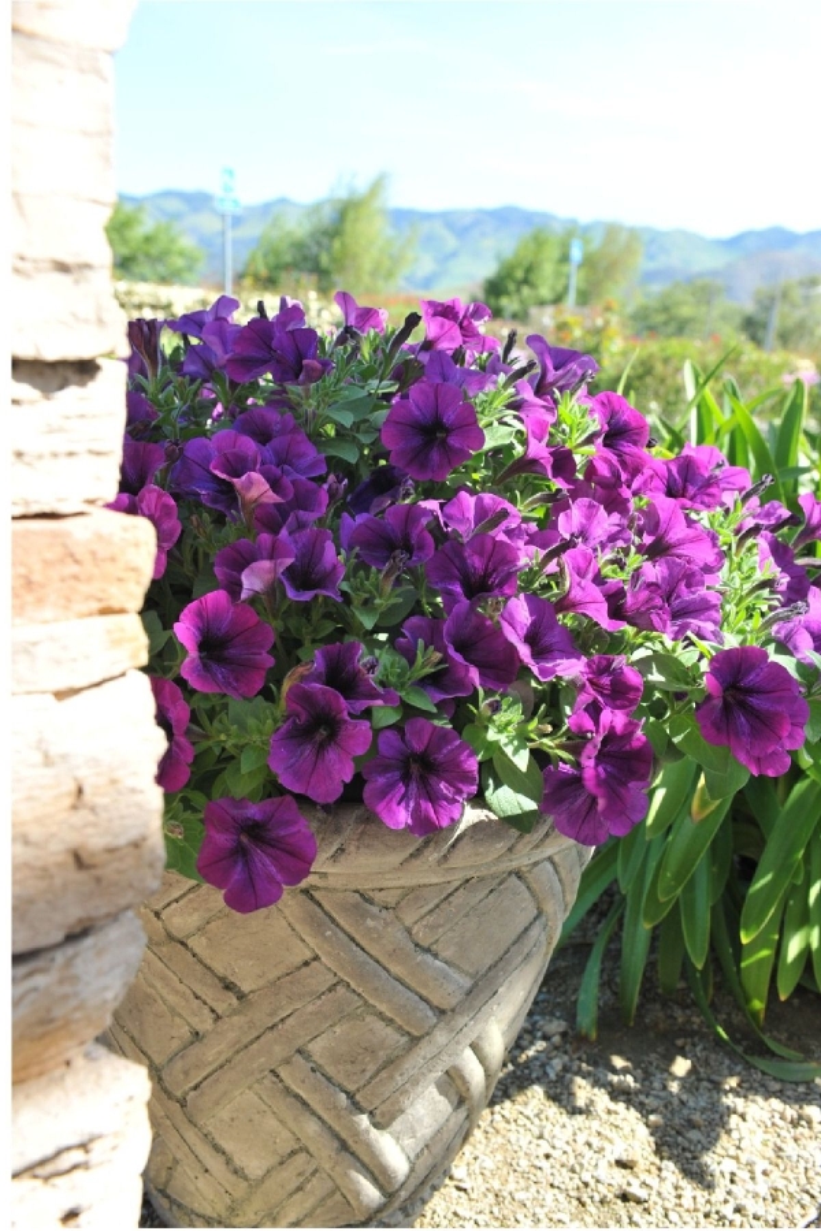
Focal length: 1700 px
Question: Teleop here, how wide is the dark purple flower near <601, 781> so I can set the jaws, in millimeters? Roughly is fine. Digits only.
Answer: 66

Question: Estimate, in the real 3D scene, the distance from the stone block near <82, 809> to the dark purple flower near <601, 781>. Measure in millimeters. Roughly is fine. Digits only.
Answer: 353

Question: Please compute the straight-line distance between the green leaf near <636, 936> and the stone planter pot near <340, 1019>. Measure in millimeters. Roughly is fine. Digits only.
Answer: 535

